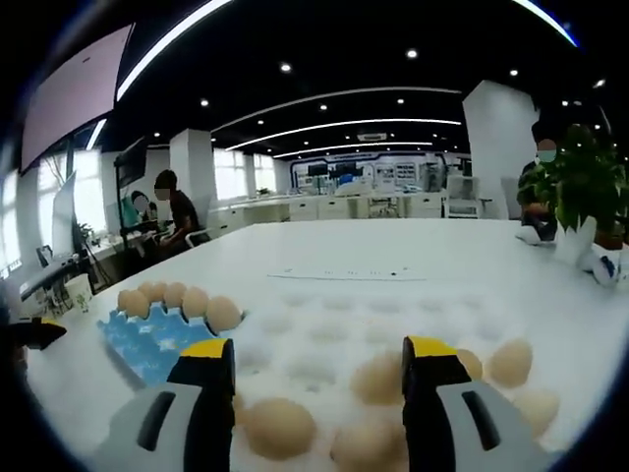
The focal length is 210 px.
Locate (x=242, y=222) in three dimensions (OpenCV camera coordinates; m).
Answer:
(-1.167, -0.335, 3.054)

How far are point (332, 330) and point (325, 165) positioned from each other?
18.846 feet

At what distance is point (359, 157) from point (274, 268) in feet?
20.028

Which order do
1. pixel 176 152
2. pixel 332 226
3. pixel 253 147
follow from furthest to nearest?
pixel 253 147 → pixel 176 152 → pixel 332 226

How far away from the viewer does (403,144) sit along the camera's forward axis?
5312mm

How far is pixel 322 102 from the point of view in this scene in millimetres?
3655

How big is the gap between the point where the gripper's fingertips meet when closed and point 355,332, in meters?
0.060

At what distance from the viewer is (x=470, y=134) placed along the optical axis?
256.9cm

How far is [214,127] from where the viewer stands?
3811 mm

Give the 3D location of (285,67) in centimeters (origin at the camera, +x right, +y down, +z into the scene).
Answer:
(-41.0, -225.2, 190.0)

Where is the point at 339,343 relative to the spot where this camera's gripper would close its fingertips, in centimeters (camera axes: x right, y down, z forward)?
(0.8, 3.1, 3.7)

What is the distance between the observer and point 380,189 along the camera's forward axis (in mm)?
3070

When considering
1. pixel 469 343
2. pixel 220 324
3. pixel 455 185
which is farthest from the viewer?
pixel 455 185

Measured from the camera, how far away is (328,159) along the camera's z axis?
5.842m

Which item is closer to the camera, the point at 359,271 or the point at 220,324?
the point at 220,324

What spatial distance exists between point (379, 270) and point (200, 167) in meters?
4.598

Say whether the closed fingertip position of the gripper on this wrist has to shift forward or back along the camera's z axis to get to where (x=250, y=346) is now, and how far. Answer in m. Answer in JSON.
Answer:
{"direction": "forward", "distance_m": 0.036}

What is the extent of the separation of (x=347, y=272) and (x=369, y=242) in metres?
0.208

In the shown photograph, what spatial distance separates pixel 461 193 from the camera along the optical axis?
2.186 metres

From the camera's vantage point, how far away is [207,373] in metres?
0.067

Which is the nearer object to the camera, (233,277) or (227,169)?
(233,277)

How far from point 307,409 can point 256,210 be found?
3.422 metres

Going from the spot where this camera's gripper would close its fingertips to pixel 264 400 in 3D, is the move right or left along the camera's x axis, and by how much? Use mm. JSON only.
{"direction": "left", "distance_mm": 47}

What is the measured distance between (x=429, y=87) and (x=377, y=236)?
3928 millimetres

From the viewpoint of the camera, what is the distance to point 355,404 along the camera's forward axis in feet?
0.334

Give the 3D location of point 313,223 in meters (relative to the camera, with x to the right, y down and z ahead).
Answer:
(-0.021, -0.093, 0.929)

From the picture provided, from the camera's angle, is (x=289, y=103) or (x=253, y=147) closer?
(x=289, y=103)
